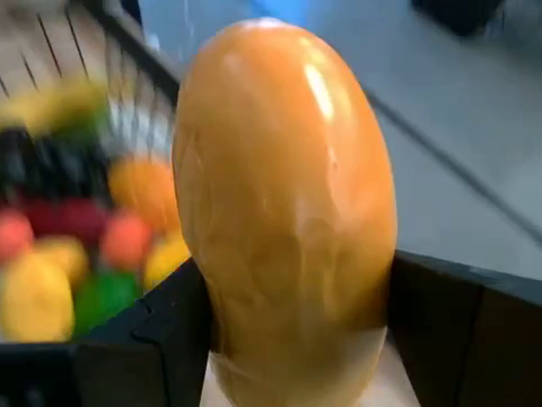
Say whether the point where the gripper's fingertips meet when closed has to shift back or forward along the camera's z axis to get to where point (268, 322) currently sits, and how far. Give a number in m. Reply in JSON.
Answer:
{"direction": "back", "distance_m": 0.031}

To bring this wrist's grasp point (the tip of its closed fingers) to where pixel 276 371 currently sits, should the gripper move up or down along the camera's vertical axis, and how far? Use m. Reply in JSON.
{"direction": "down", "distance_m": 0.020}

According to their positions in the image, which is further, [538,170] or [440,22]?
[440,22]

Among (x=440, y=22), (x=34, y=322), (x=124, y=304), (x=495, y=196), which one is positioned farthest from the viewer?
(x=440, y=22)

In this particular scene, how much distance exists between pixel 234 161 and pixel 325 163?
1.8 cm

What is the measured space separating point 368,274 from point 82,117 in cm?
35.1

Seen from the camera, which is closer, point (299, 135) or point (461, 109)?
point (299, 135)

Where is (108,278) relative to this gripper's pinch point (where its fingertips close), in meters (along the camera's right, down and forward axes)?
(-0.131, 0.039, 0.166)

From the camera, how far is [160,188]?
314mm

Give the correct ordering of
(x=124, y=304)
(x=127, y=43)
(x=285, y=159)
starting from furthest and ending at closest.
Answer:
1. (x=127, y=43)
2. (x=124, y=304)
3. (x=285, y=159)

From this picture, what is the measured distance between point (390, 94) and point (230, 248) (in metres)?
2.055

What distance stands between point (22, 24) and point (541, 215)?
1.990 m

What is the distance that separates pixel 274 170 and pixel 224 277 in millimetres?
26

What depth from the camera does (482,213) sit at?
1614 millimetres

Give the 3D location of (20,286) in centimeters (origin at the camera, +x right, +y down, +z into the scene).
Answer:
(-16.0, 5.3, 22.5)

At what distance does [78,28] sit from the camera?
0.489 m

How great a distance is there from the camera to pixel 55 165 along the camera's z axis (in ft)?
0.970

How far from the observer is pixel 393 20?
7.713 ft

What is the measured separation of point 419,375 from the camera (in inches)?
3.16

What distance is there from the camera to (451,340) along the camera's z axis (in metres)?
0.069

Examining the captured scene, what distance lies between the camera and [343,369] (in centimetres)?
8.7

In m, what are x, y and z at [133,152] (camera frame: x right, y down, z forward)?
(-0.151, -0.056, 0.395)

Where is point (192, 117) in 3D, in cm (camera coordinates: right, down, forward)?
(-1.6, -1.8, 7.5)

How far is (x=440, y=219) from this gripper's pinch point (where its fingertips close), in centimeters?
160.1

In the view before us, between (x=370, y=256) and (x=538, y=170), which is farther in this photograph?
(x=538, y=170)

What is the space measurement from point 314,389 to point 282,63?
7.4 centimetres

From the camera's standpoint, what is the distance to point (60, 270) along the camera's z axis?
0.809 ft
